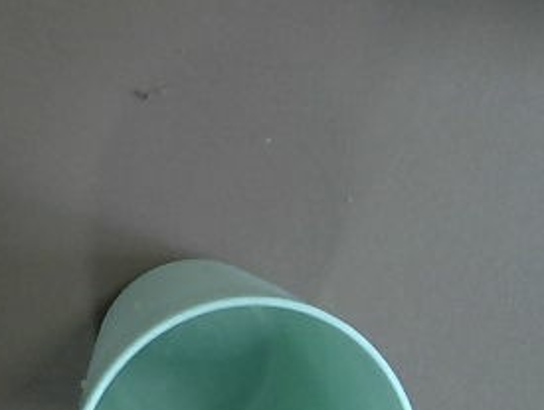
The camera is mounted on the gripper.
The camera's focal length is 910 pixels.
<question>For this image, determine the depth of pixel x=175, y=195.</question>
<answer>Around 0.271 meters</answer>
<question>What is the depth value of pixel x=91, y=304?</question>
<answer>Around 0.271 meters</answer>
<question>Tell me the distance from the camera to pixel x=66, y=377.</question>
<answer>Around 0.273 meters</answer>
<question>Say whether pixel x=212, y=238 is located less than 0.5 meters from the camera that shot this.</question>
<answer>Yes</answer>
<question>how far away is pixel x=50, y=286 from the camera in this shot</question>
<answer>Around 0.267 meters</answer>
<question>Under 0.2 meters from the camera, pixel x=66, y=201?</question>
<answer>No</answer>
<question>Estimate the camera's range to pixel x=531, y=107.</question>
<answer>Around 0.292 meters</answer>
